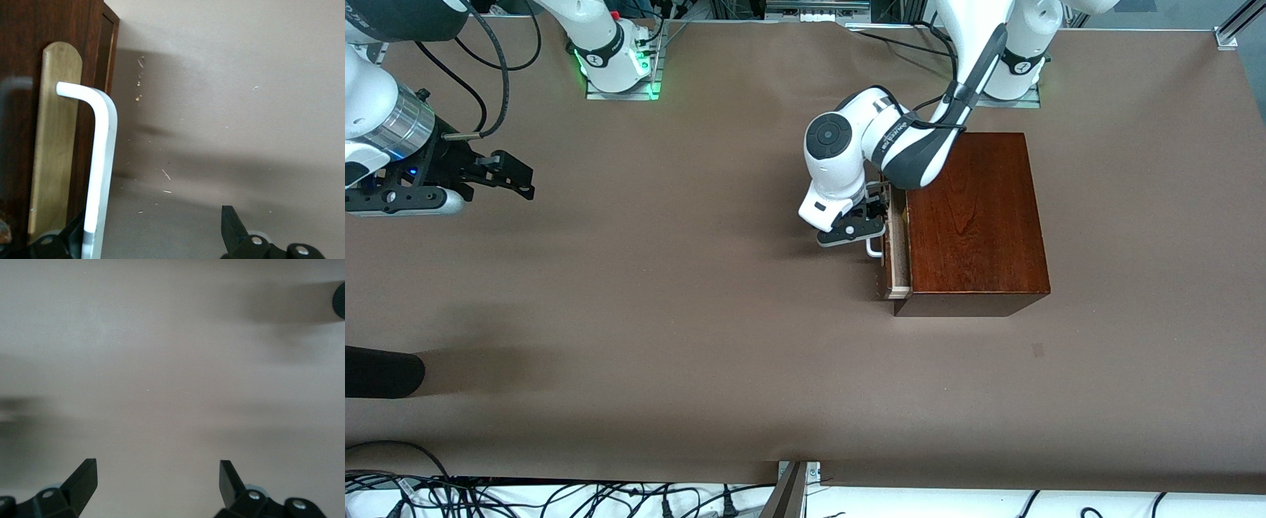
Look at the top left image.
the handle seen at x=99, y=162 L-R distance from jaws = Left 29mm
